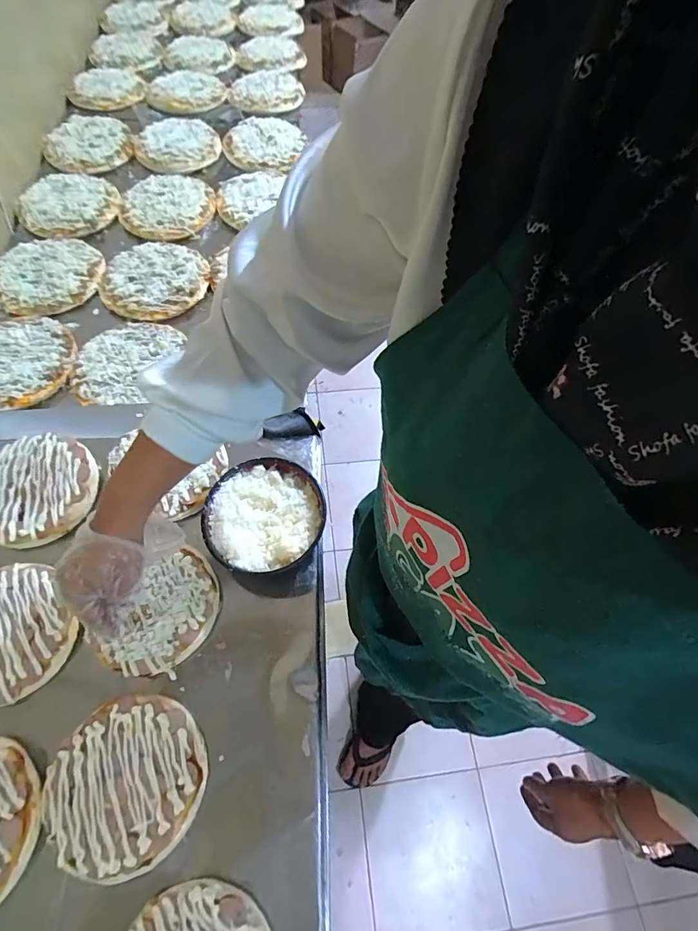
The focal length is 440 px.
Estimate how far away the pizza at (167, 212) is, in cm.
100.4
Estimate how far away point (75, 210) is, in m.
0.968
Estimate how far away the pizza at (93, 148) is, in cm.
110.2
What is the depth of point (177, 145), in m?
1.084
